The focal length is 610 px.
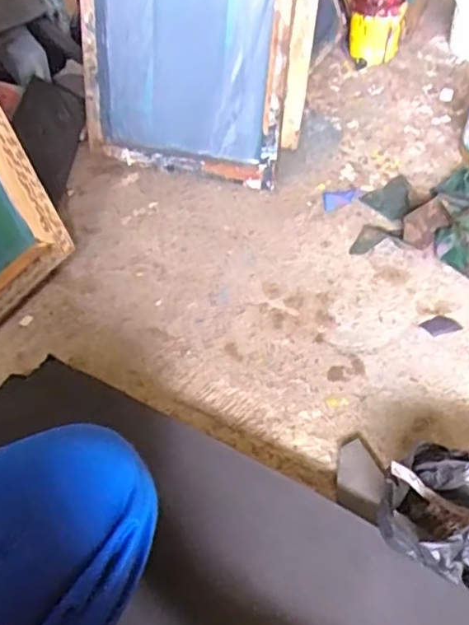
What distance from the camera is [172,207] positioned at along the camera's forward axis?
1.061m

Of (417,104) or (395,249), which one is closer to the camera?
(395,249)

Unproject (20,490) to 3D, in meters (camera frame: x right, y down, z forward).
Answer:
(-0.185, 0.154, 0.532)

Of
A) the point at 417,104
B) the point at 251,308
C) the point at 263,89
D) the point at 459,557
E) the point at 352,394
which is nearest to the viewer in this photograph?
the point at 459,557

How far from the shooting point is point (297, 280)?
944 mm

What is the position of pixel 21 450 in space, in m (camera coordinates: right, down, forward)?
(-0.194, 0.125, 0.561)

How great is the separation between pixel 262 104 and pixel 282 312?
0.367m

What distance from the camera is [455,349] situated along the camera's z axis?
2.770 ft

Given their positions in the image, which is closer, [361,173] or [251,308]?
[251,308]

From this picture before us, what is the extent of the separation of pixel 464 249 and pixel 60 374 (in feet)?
2.055

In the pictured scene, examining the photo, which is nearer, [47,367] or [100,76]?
[47,367]

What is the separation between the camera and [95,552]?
1.647ft

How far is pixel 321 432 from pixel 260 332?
0.596ft

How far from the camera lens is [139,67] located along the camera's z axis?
1.074 m

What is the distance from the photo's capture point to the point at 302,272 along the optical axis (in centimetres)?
95.3

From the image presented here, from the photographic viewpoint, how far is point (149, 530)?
546 mm

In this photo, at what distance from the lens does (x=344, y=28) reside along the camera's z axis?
55.22 inches

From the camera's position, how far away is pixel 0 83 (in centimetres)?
115.5

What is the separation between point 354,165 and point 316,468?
61.9 cm

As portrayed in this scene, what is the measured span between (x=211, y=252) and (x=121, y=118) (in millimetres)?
327

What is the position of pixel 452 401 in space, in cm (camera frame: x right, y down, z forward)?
(28.8, 11.8, 79.1)

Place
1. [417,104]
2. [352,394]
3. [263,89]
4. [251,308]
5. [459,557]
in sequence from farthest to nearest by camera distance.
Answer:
[417,104] → [263,89] → [251,308] → [352,394] → [459,557]

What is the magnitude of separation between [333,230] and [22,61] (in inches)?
26.34
